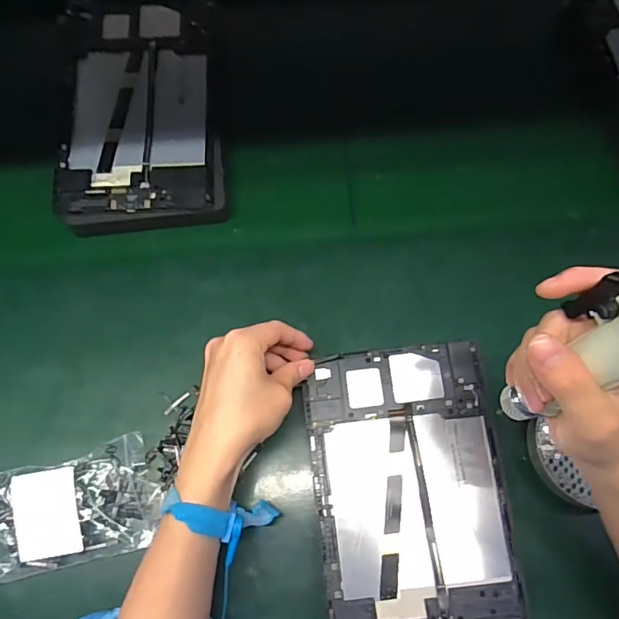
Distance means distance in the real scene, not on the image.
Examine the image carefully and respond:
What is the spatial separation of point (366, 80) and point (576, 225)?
0.316 meters

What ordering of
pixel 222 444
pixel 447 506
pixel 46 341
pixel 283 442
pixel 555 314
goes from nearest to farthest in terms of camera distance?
pixel 555 314 → pixel 222 444 → pixel 447 506 → pixel 283 442 → pixel 46 341

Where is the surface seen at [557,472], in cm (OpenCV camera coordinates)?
(20.6, 13.7, 39.2)

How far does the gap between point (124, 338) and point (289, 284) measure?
0.533 ft

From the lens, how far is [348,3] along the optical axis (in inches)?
25.67

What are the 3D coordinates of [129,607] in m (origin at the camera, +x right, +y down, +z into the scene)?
(-0.126, 0.208, 0.315)

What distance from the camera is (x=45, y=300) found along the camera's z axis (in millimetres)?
480

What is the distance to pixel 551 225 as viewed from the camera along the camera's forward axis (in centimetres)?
49.4

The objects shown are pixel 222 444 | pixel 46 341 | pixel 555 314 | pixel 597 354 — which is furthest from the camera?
pixel 46 341

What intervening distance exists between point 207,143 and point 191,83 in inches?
2.69

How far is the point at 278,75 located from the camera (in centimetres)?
65.9

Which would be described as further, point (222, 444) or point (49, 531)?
point (49, 531)

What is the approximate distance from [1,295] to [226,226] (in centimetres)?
22.3

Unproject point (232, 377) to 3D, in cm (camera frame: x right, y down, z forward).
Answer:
(-5.5, 5.1, 35.2)

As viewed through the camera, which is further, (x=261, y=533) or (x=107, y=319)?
(x=107, y=319)

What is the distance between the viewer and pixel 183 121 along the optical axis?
527 mm

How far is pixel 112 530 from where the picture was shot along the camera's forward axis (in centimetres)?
39.1

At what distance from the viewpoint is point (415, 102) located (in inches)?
25.56

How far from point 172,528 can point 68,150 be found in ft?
1.270

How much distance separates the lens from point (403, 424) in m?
0.401

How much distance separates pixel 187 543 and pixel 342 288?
267mm

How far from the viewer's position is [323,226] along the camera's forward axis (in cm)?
51.4

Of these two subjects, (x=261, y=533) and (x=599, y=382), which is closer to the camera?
(x=599, y=382)
